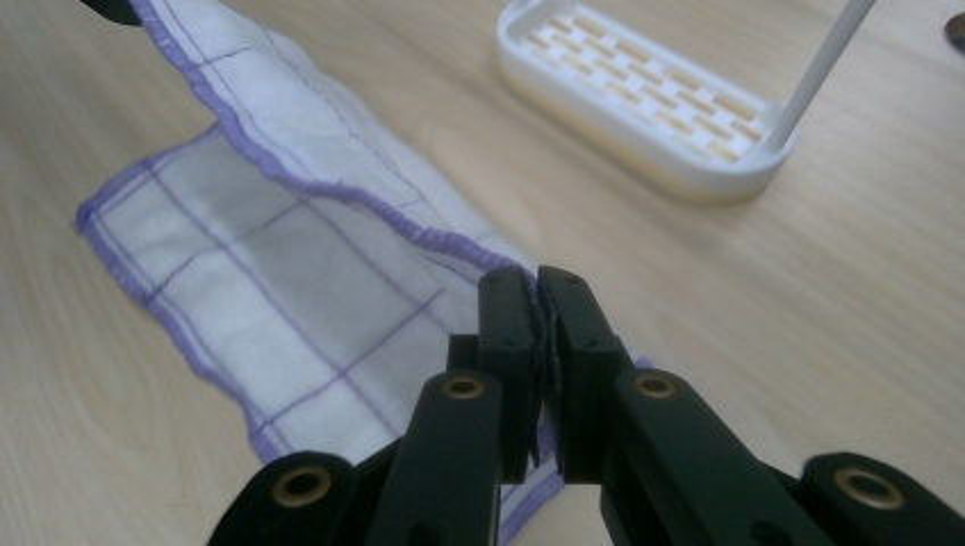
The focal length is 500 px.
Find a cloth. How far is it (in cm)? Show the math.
Pixel: (299, 249)
Endpoints: (166, 329), (366, 111)
Size in pixels = √((366 - 166)² + (329 - 111)²) = 296 px
Real size ≈ 15.3 cm
Distance from the camera = focal length × real size / size in pixels = 500 × 15.3 / 296 = 25.8 cm
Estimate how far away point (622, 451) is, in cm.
6.8
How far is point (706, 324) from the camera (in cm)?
20.9
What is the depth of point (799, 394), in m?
0.19
